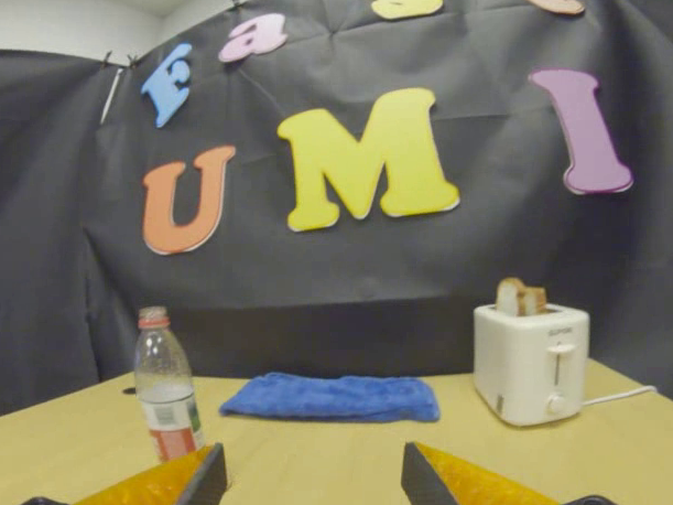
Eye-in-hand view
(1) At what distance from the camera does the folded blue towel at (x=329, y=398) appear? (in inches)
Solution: I'd estimate 20.5 inches.
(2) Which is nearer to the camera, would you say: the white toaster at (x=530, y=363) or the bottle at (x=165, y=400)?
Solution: the bottle
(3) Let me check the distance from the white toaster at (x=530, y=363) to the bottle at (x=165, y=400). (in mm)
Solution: Best guess: 418 millimeters.
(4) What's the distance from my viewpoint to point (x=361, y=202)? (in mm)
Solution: It's about 705 millimeters away.
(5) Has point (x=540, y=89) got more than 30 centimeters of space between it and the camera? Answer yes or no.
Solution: Yes
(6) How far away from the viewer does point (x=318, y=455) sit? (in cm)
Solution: About 36.8 centimeters.
